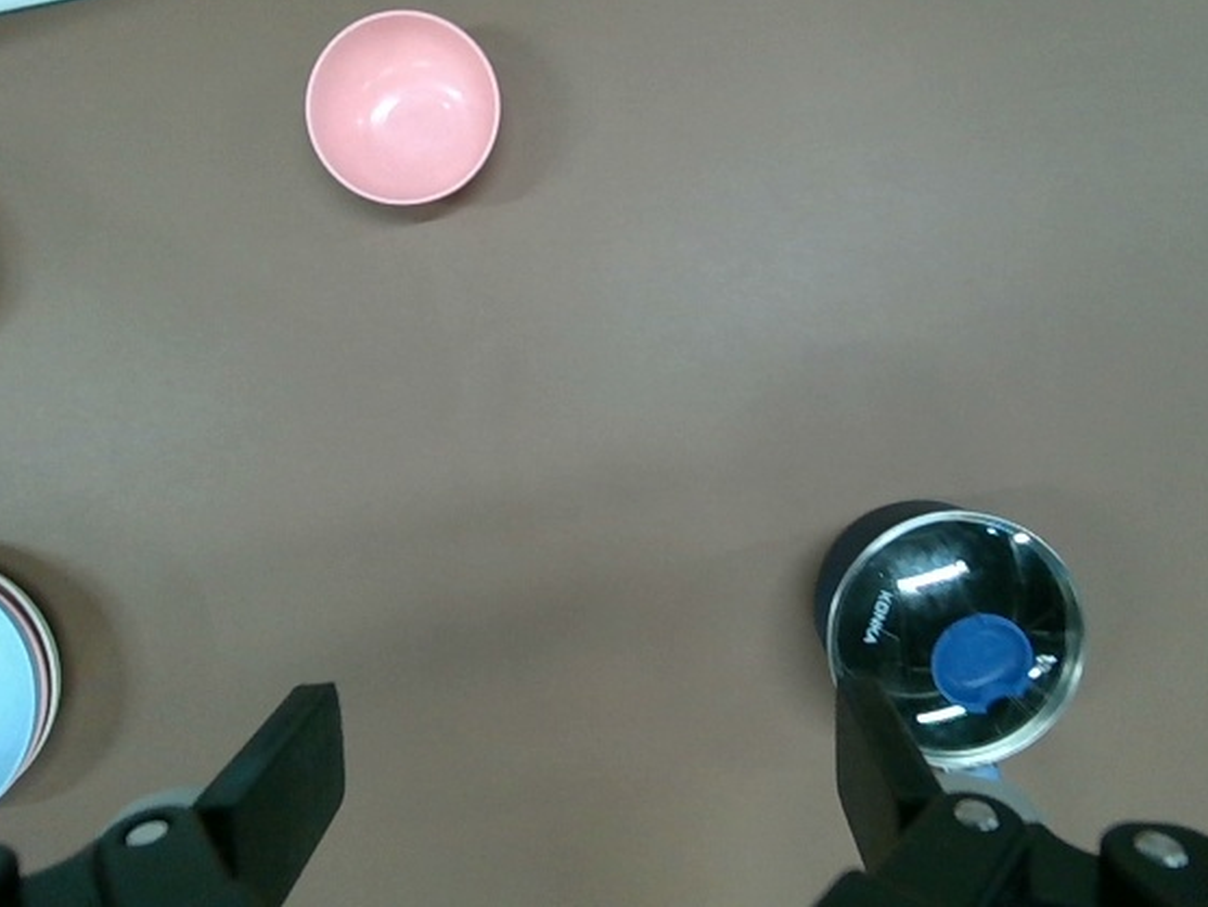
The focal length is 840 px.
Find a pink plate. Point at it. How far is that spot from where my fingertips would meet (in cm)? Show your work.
Where the fingertips would meet: pixel (590, 695), depth ≈ 16.4 cm
Pink plate: pixel (402, 87), depth ≈ 61.8 cm
Ahead = object depth − fingertip depth = 61.8 − 16.4 = 45.4 cm
Right of the fingertips ≈ -16.9 cm
Down from the fingertips ≈ -28.3 cm
Distance = √(ahead² + right² + down²) = √(45.4² + (-16.9)² + (-28.3)²) = 56.1 cm
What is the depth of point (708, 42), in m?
0.627
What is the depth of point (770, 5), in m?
0.625
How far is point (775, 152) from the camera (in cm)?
62.9
